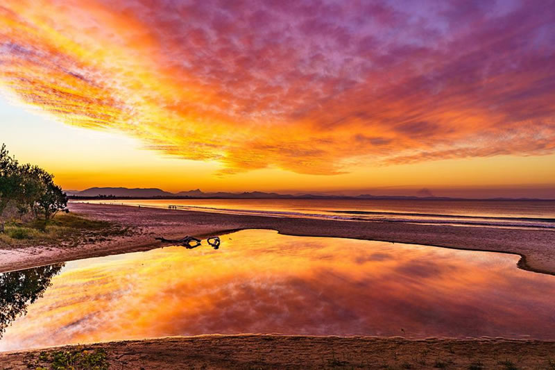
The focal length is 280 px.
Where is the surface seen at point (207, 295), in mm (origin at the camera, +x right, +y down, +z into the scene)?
(-4038, 6326, 15805)

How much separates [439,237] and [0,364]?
44936mm

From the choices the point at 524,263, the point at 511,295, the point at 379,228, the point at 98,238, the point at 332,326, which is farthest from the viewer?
the point at 379,228

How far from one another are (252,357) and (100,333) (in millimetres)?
6792

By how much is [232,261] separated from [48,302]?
499 inches

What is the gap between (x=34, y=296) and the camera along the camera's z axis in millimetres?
15023

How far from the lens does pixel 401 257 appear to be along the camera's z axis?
88.8ft

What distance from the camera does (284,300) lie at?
15062 mm

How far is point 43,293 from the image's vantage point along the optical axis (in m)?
15.4

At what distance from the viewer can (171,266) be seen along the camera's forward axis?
22.3 m

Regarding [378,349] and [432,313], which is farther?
[432,313]

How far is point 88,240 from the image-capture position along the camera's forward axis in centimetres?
3114

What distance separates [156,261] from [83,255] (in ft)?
23.6

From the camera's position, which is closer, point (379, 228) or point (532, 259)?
point (532, 259)

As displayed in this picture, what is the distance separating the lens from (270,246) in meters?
32.0

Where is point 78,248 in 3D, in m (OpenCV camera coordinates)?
(-19.78, 6.26, 27.33)

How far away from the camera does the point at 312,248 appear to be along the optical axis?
30.9 metres

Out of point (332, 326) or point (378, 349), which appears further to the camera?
point (332, 326)

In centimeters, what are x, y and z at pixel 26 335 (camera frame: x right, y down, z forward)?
(-976, 584, 1070)

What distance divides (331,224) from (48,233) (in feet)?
150

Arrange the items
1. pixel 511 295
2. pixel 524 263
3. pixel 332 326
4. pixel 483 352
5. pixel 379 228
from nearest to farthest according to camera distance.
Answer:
1. pixel 483 352
2. pixel 332 326
3. pixel 511 295
4. pixel 524 263
5. pixel 379 228

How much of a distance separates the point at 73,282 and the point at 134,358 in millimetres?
12441

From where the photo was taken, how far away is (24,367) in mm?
7723
